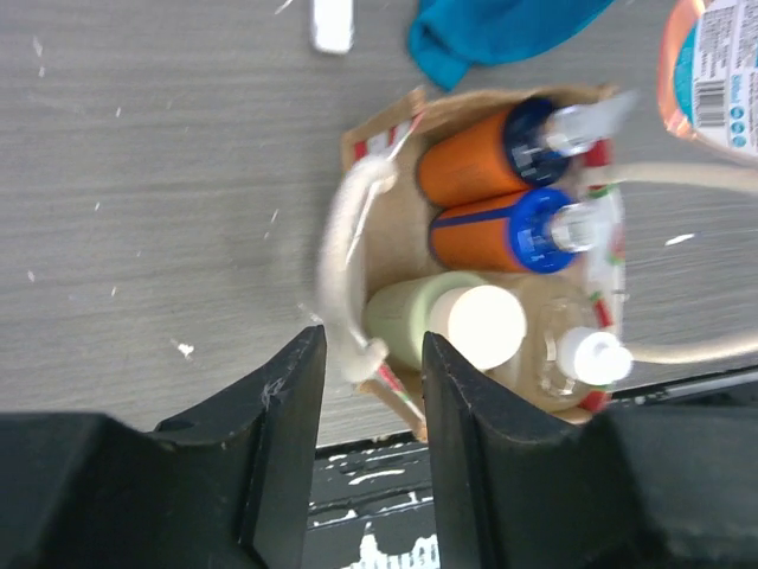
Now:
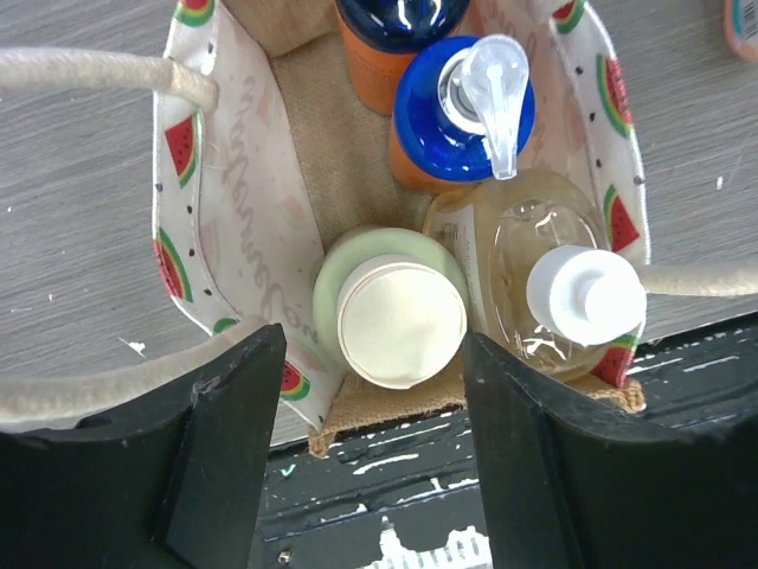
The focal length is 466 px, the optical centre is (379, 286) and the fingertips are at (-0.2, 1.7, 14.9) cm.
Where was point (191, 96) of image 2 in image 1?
[386, 181]
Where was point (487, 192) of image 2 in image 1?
[537, 283]
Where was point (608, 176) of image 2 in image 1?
[597, 285]
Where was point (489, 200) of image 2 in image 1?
[539, 288]
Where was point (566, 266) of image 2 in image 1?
[588, 338]
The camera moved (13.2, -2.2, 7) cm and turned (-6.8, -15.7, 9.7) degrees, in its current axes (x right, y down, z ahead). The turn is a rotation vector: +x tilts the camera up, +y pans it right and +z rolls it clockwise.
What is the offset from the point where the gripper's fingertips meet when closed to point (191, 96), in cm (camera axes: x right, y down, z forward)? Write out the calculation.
Same point in image 1: (386, 181)
Lens distortion: small
With the camera's turn undone = (386, 181) rotated by (6.8, 15.7, -9.7) degrees = (495, 105)
Parallax in x = 495 − 191 = 304 px
Pixels from centre = 495 − 379 = 116 px
Depth = (focal length × move right − pixels from centre × move ahead) / parallax = (466 × 13.2 − 116 × 7) / 304 = (6151.2 − 812) / 304 = 5339.2 / 304 = 17.6 cm
Right of the camera = (x − centre x) × depth / focal length = (191 − 379) × 17.6 / 466 = -7.1 cm
Down from the camera = (y − centre y) × depth / focal length = (96 − 286) × 17.6 / 466 = -7.2 cm
Offset = (right, down, depth) − fingertips = (-7.1, -7.2, 17.6) − (-0.2, 1.7, 14.9) = (-6.9, -8.9, 2.7) cm
Between the fingers? no
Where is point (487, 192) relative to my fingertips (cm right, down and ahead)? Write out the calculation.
Same point in image 1: (537, 283)
Lens distortion: small
With the camera's turn undone = (537, 283) rotated by (6.8, 15.7, -9.7) degrees = (693, 180)
Parallax in x = 693 − 487 = 206 px
Pixels from centre = 693 − 379 = 314 px
Depth = (focal length × move right − pixels from centre × move ahead) / parallax = (466 × 13.2 − 314 × 7) / 206 = (6151.2 − 2198) / 206 = 3953.2 / 206 = 19.2 cm
Right of the camera = (x − centre x) × depth / focal length = (487 − 379) × 19.2 / 466 = 4.4 cm
Down from the camera = (y − centre y) × depth / focal length = (192 − 286) × 19.2 / 466 = -3.9 cm
Offset = (right, down, depth) − fingertips = (4.4, -3.9, 19.2) − (-0.2, 1.7, 14.9) = (4.6, -5.6, 4.3) cm
Between the fingers? no
